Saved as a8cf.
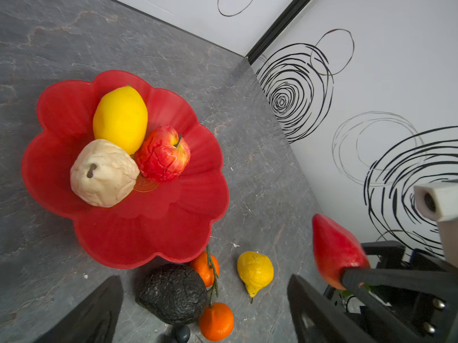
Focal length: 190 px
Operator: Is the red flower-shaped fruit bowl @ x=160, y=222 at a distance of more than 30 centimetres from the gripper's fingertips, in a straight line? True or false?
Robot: False.
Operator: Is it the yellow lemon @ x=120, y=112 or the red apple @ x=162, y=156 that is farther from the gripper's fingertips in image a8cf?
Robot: The yellow lemon.
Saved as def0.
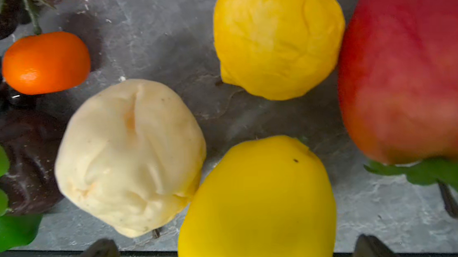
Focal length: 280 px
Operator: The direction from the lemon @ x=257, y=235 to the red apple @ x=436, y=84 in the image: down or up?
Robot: Up.
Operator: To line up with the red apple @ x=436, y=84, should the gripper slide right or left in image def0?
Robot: Right.
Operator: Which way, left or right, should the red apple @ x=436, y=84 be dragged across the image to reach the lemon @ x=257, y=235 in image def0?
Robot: Left.
